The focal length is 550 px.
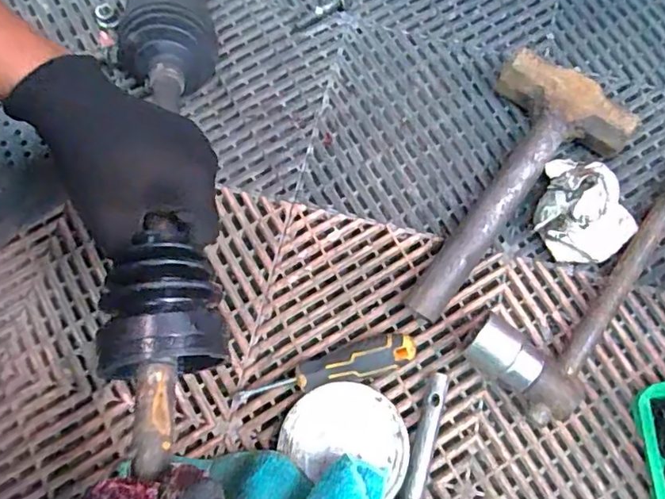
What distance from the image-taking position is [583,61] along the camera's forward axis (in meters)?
0.527

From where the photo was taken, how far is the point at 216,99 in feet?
1.761

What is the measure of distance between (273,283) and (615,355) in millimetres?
304

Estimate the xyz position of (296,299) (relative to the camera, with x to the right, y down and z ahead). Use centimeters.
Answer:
(-3.1, 4.4, 48.7)

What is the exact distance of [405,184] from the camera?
19.92 inches

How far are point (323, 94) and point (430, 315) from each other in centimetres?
23.9

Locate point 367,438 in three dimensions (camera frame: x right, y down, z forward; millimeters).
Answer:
(29, 151, 442)

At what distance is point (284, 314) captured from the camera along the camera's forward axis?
48.4 cm

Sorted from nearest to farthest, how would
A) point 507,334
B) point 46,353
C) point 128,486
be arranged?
point 128,486
point 507,334
point 46,353

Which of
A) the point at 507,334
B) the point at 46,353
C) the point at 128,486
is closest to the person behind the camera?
the point at 128,486

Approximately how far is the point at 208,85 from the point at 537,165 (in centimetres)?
31.9

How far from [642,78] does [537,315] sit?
0.863ft

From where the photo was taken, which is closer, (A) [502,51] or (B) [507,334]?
(B) [507,334]

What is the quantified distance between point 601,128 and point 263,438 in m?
0.395

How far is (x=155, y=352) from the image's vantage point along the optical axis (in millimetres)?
301

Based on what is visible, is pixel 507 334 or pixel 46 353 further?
pixel 46 353

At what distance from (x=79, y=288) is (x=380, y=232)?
0.270 m

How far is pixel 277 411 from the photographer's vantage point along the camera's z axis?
0.469 metres

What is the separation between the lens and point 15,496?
46.4 cm

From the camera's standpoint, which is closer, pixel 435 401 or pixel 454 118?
pixel 435 401

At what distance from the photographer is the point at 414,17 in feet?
1.794

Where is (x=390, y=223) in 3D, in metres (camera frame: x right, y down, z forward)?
(0.053, -0.024, 0.497)

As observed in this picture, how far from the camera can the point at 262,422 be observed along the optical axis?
1.535 ft
